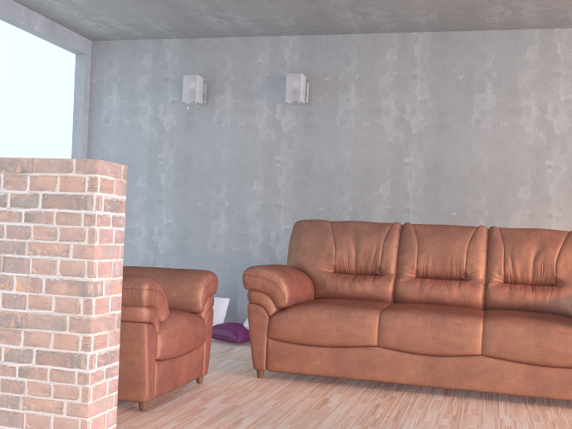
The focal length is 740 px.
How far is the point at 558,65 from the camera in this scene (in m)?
5.52

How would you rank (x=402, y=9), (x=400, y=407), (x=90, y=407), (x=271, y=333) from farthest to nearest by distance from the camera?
(x=402, y=9)
(x=271, y=333)
(x=400, y=407)
(x=90, y=407)

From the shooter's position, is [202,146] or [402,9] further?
[202,146]

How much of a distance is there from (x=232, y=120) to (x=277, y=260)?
1.23m

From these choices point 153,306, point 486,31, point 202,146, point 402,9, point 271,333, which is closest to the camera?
point 153,306

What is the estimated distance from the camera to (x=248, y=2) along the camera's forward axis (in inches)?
208

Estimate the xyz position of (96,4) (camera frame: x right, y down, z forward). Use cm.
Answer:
(-139, -154, 551)

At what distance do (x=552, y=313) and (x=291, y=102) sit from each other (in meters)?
2.70

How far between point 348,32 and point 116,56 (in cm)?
206

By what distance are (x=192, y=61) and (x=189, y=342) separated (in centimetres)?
326

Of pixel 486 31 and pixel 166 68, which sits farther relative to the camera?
pixel 166 68

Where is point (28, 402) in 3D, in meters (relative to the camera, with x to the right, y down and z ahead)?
(-0.87, 0.64, 2.45)

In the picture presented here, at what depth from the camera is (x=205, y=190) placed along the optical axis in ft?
20.4

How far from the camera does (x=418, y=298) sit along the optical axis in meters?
4.57

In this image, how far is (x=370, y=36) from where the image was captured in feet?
19.4

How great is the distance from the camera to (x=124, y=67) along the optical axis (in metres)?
6.48

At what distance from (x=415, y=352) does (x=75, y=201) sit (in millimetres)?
2240

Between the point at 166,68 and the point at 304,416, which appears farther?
the point at 166,68

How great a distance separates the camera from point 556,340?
149 inches

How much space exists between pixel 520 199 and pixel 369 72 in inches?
60.5

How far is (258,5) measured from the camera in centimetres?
534

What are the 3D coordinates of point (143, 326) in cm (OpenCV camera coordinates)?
(-64, 50, 327)

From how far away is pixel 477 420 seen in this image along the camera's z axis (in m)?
3.47
